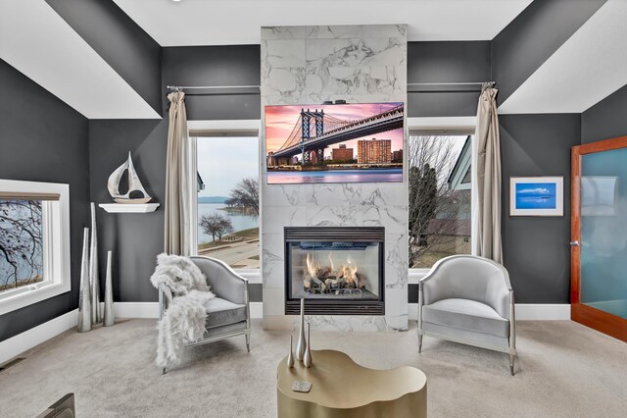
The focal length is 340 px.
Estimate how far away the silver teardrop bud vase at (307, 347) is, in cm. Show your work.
Endpoints: (307, 322), (307, 368)
True span ≈ 27.8 cm
Span in pixels = 368 − 322 = 46 px
Distance from the camera = focal length × true span / span in pixels = 340 × 27.8 / 46 = 205.5 cm
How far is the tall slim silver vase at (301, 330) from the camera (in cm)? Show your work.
Endpoints: (304, 299), (297, 360)
True span ≈ 37.9 cm
Span in pixels = √((304 − 297)² + (360 − 299)²) = 61 px
Distance from the camera = focal length × true span / span in pixels = 340 × 37.9 / 61 = 211.2 cm
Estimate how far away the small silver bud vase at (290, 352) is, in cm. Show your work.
Endpoints: (290, 335), (290, 369)
True span ≈ 19.8 cm
Span in pixels = 369 − 335 = 34 px
Distance from the camera = focal length × true span / span in pixels = 340 × 19.8 / 34 = 198.0 cm
